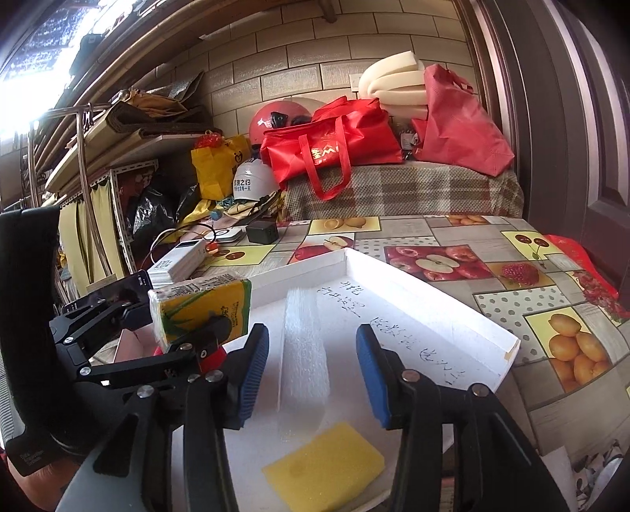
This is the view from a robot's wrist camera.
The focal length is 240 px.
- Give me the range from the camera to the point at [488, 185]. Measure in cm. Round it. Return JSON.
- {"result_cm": 50}
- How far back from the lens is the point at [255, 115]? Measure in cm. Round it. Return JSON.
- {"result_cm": 75}
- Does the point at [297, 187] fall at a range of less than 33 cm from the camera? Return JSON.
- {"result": false}
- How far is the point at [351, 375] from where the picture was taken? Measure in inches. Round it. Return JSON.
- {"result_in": 7}
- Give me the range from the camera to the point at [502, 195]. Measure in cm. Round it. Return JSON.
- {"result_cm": 50}
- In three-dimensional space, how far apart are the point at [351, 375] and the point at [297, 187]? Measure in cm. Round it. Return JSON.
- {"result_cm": 61}
